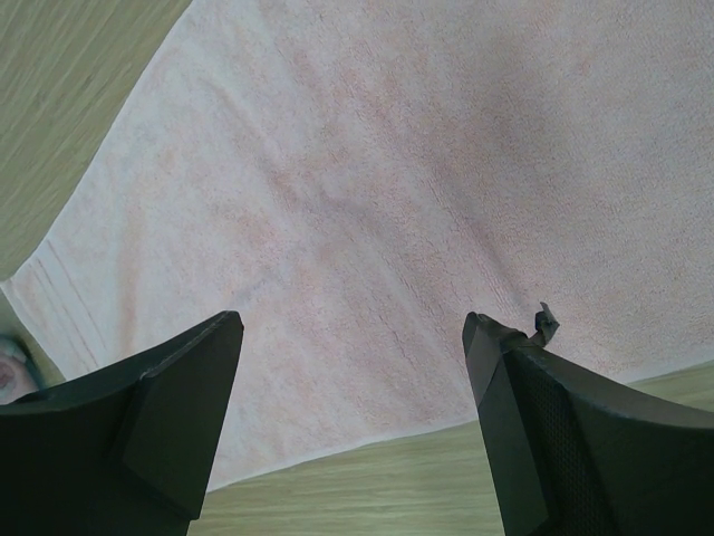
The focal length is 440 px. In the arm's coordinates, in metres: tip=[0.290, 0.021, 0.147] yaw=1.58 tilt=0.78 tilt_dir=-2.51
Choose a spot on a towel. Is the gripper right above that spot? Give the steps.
Towel: at (350, 173)
Going straight down, the gripper lands at: (465, 247)
Gap right in the image: about -0.079 m
Gap up in the image: about 0.041 m
Image right, in the arm's axes = (cos(yaw), sin(yaw)) = (cos(1.58), sin(1.58)) = (-0.009, 1.000)
Image up, in the arm's axes = (-sin(yaw), cos(yaw)) = (-1.000, -0.009)
Move = gap right * image right + gap up * image up = -0.079 * (-0.009, 1.000) + 0.041 * (-1.000, -0.009) = (-0.040, -0.079) m
New position = tip + move = (0.290, 0.021) + (-0.040, -0.079) = (0.250, -0.058) m
Length of the move = sqrt((-0.040)^2 + (-0.079)^2) = 0.089 m
Lined up (within 0.02 m)? 0.089 >= 0.02, so no
